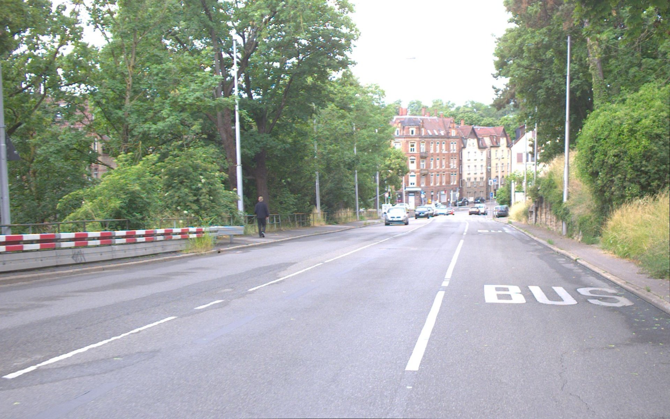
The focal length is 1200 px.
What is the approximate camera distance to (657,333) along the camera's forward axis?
1448 cm

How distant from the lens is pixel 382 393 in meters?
9.53

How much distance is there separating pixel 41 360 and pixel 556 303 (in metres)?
9.68

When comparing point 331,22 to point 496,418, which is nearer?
point 496,418

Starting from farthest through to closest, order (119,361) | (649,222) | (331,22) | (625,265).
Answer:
(331,22), (649,222), (625,265), (119,361)

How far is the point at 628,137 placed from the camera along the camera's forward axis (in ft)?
131

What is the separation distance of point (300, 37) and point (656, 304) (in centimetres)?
4367

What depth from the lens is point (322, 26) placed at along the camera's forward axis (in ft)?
204

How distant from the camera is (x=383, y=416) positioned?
8601 millimetres

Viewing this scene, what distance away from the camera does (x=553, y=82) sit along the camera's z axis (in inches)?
2786

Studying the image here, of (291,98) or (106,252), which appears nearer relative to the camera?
(106,252)

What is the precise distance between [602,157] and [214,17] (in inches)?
853

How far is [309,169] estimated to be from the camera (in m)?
72.6

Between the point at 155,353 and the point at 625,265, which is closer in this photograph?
the point at 155,353

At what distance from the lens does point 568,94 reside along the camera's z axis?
74.6 m

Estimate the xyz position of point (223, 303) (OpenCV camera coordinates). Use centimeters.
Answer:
(-163, 145, 1781)

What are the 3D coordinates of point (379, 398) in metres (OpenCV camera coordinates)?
(0.36, 1.49, 9.33)

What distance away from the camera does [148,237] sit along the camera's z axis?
105 ft

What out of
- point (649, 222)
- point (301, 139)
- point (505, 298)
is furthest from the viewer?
point (301, 139)

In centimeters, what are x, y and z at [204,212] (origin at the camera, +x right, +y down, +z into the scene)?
(-507, 29, 4735)

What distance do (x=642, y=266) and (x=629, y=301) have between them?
8.91 m

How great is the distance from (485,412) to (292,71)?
55.8 metres

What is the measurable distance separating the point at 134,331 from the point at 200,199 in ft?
111
